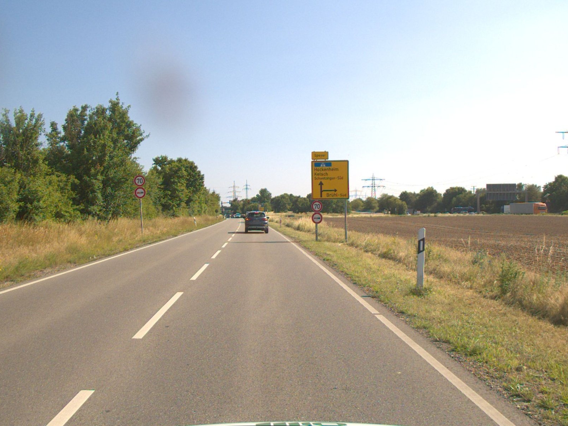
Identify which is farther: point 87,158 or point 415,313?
point 87,158

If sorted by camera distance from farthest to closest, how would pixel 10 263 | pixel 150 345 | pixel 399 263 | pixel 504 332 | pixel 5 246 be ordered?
pixel 399 263 > pixel 5 246 > pixel 10 263 > pixel 504 332 > pixel 150 345

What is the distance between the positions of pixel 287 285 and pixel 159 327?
478 centimetres

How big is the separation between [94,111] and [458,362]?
34137mm

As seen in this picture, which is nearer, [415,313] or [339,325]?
[339,325]

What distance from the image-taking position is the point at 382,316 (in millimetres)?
8501

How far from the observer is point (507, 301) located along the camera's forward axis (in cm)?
1005

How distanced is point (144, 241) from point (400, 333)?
2341cm

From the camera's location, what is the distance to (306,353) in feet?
20.5

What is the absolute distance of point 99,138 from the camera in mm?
32132

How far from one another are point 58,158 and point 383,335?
3028 cm

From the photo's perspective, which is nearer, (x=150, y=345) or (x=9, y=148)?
(x=150, y=345)

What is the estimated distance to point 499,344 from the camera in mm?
6697

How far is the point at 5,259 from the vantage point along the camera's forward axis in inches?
565

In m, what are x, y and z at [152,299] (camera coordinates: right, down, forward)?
(-2.27, 1.43, 9.86)

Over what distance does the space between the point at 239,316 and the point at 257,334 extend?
4.23 feet

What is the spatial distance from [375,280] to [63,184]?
20.9 m

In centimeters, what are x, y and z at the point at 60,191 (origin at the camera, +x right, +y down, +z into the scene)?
(-1136, -103, 2883)

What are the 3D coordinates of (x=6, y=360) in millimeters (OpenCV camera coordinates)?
(-2893, 1460, 5910)

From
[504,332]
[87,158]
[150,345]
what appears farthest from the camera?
[87,158]

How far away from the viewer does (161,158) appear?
66961mm

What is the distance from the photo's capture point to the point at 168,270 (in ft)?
49.0

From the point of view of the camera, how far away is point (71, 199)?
29.2 meters
